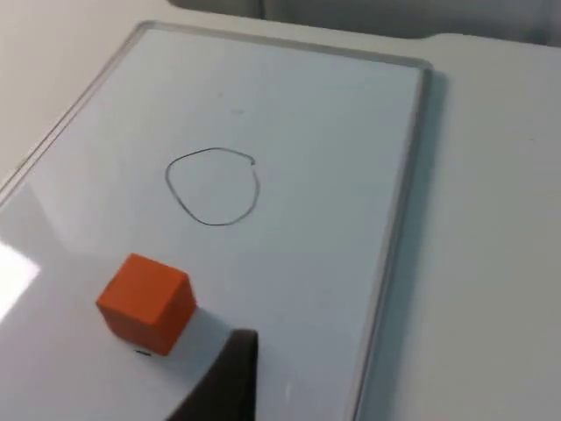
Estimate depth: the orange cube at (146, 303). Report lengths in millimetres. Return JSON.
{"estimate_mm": 386}
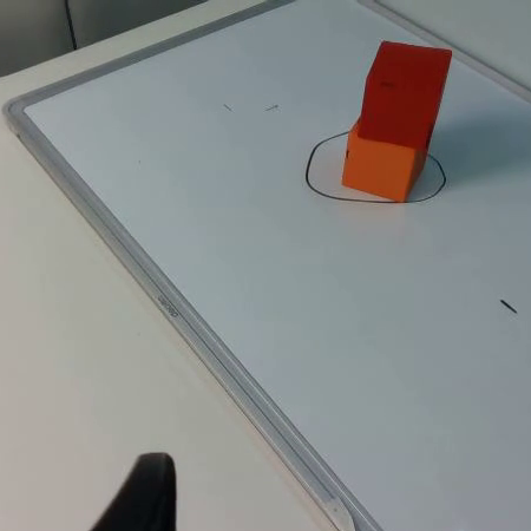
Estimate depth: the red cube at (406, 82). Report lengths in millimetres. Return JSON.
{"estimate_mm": 485}
